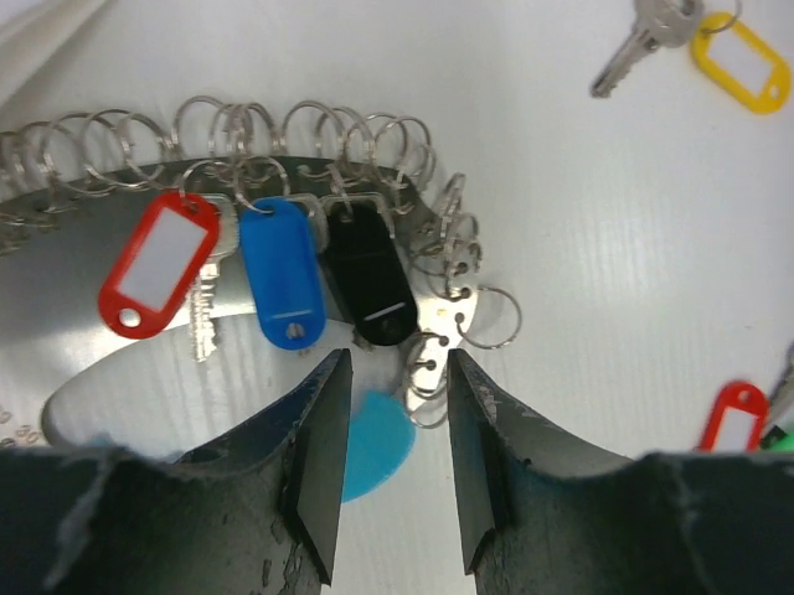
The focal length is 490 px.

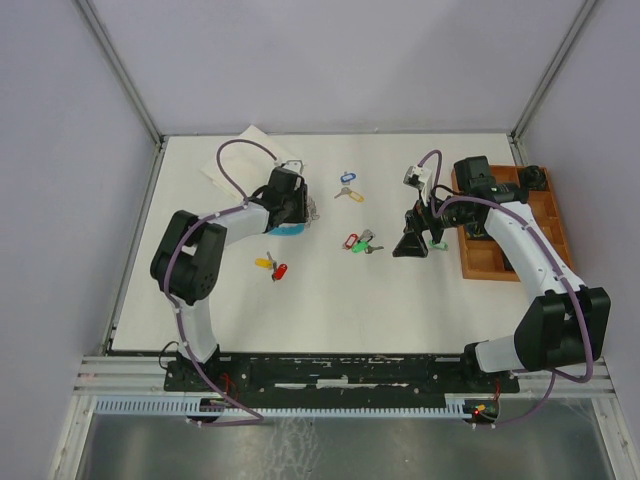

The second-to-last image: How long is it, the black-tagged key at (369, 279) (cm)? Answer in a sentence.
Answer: At its longest, the black-tagged key at (369, 279) measures roughly 5.0 centimeters.
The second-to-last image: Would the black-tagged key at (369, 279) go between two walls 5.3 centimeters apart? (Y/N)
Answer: Y
